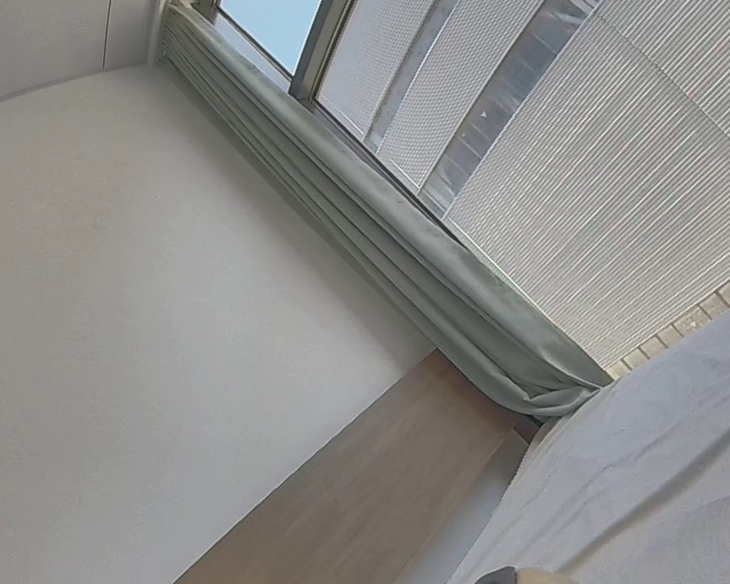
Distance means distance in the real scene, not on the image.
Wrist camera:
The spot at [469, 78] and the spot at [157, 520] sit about 1.51 metres from each other.
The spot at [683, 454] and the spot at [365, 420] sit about 0.92 metres from each other.
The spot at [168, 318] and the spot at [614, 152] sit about 1.41 metres from each other.
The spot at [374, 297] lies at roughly 1.68 metres from the camera.
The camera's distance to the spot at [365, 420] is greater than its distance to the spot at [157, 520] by 0.30 metres.
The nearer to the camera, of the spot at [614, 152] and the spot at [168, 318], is the spot at [614, 152].
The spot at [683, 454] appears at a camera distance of 0.55 metres.
